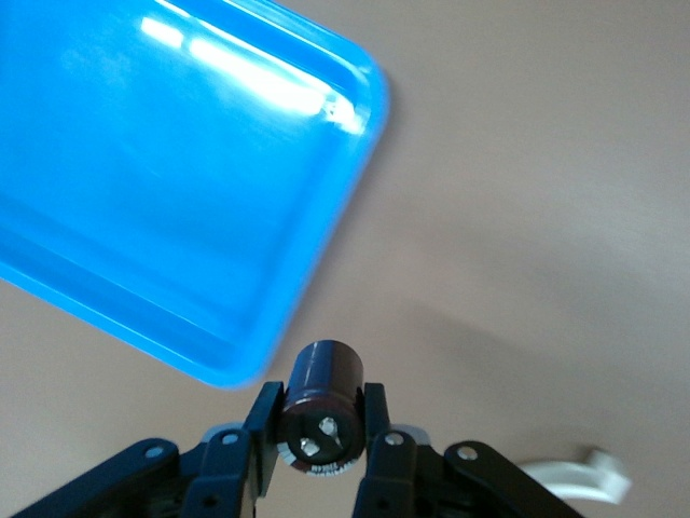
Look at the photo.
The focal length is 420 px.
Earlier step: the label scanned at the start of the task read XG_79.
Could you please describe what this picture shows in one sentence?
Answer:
A black robotic gripper holds a dark cylindrical capacitor above a beige-grey surface, next to a shiny blue tray and a partly visible white object.
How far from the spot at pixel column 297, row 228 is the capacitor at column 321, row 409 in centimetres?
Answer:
18.5
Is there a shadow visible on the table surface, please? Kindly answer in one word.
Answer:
Yes
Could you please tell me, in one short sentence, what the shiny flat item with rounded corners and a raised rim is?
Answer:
It is a blue plastic tray.
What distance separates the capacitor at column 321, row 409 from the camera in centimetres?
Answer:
13.4
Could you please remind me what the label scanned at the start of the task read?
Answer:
It read XG_79.
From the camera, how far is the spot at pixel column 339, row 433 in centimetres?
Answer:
13.5
